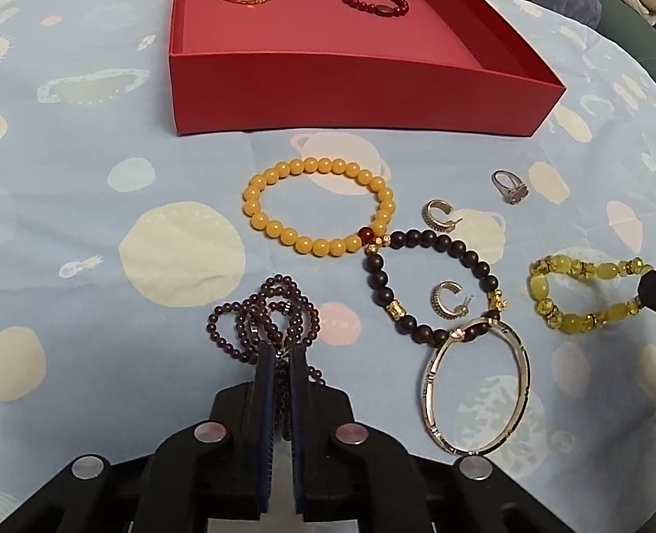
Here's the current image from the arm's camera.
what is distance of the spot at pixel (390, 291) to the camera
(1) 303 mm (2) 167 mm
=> (2) 167 mm
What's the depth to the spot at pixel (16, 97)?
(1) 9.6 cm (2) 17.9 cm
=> (2) 17.9 cm
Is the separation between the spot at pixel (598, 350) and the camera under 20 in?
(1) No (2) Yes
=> (2) Yes
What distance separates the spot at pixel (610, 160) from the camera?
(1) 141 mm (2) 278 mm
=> (2) 278 mm
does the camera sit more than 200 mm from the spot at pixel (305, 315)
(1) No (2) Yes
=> (1) No
